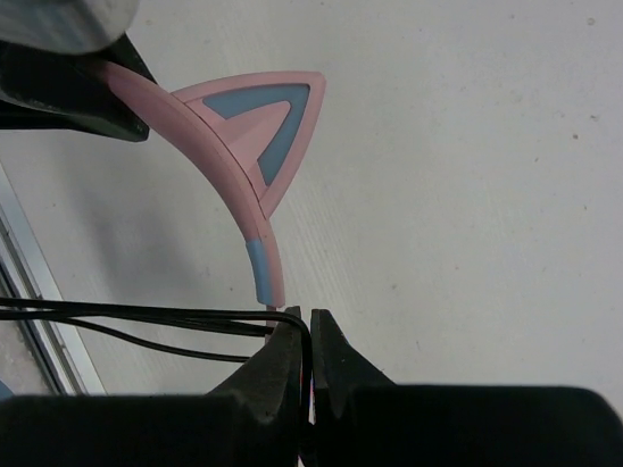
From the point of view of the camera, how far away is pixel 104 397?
3.4 centimetres

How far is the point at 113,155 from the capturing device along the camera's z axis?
0.362 meters

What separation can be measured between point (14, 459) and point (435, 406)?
31mm

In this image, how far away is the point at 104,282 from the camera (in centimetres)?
36.7

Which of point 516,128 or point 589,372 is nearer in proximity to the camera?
point 516,128

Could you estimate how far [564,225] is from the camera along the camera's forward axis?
1.450 feet

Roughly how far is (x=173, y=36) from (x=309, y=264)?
219mm

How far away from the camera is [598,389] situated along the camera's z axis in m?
0.463

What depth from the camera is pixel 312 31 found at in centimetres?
38.4

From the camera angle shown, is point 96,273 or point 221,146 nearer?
point 221,146

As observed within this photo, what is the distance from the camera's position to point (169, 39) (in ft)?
1.192

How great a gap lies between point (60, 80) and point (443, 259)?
1.188ft

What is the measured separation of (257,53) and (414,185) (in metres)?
0.178

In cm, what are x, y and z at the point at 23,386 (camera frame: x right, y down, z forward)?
(-23.5, 12.5, 35.6)

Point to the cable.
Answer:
(111,309)

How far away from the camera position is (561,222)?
1.446ft

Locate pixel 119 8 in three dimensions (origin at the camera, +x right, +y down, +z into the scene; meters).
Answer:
(-0.029, -0.034, 0.068)

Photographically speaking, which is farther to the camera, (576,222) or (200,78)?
(576,222)
